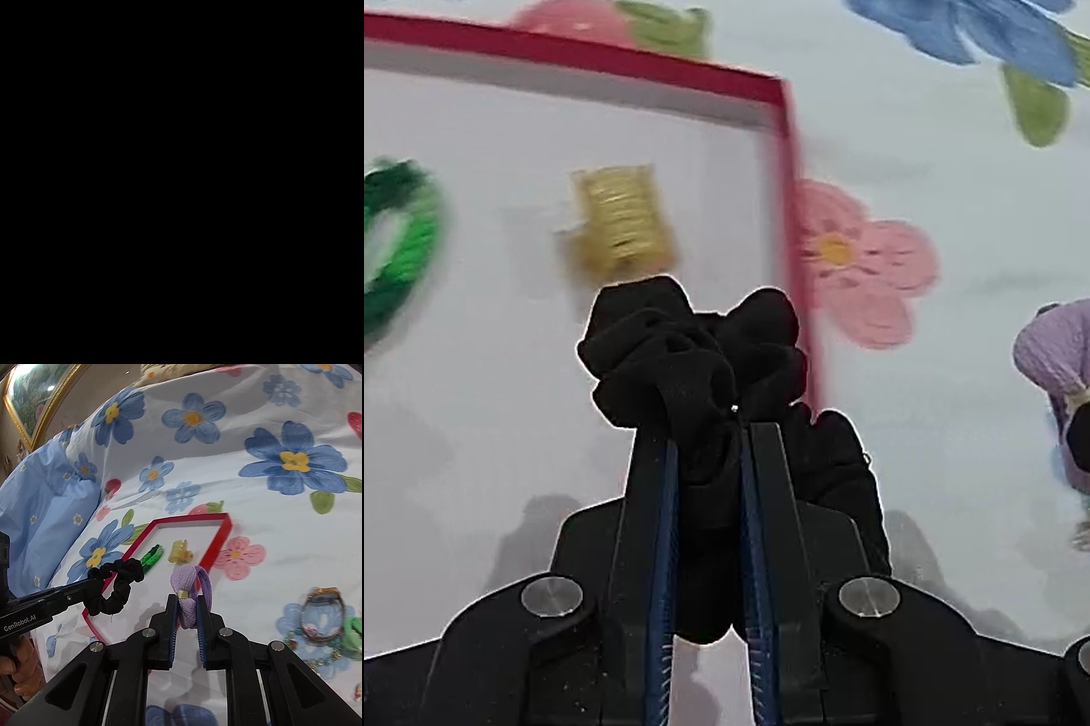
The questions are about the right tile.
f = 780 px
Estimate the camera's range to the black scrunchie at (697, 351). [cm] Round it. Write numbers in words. Thirteen centimetres.
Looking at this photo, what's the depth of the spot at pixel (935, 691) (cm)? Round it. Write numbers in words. Seven centimetres.
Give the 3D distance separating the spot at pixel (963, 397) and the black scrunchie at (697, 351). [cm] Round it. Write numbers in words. Nineteen centimetres.
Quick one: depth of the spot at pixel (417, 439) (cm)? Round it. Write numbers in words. Twenty-two centimetres.
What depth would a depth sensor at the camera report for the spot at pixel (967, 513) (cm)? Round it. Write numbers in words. Twenty-seven centimetres.
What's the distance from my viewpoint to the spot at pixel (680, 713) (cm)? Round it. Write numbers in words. Twenty centimetres.
